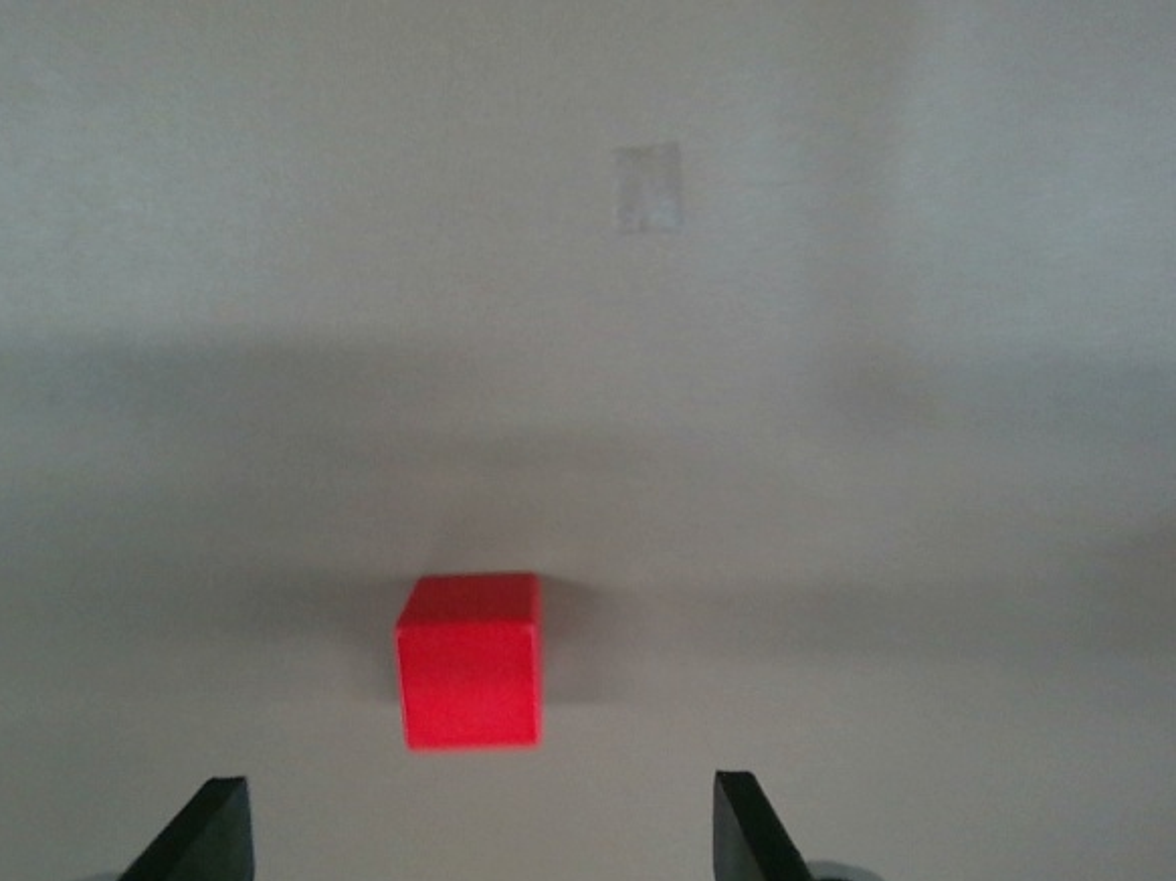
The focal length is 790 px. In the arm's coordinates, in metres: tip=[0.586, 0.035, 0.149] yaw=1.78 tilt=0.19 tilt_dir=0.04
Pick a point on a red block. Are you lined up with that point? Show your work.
Red block: pixel (469, 627)
Going straight down, the gripper lands at: (520, 550)
Offset right in the picture ≈ -0.015 m
Offset up in the picture ≈ -0.012 m
Picture right, in the arm's axes = (cos(yaw), sin(yaw)) = (cos(1.78), sin(1.78)) = (-0.208, 0.978)
Picture up, in the arm's axes = (-sin(yaw), cos(yaw)) = (-0.978, -0.208)
Move = offset right × picture right + offset up × picture up = -0.015 × (-0.208, 0.978) + (-0.012) × (-0.978, -0.208) = (0.015, -0.012) m
New position = tip + move = (0.586, 0.035) + (0.015, -0.012) = (0.601, 0.023) m
Distance to move = √(0.015² + (-0.012)²) = 0.019 m
Lined up (within 0.02 m)? 0.019 < 0.02, so yes
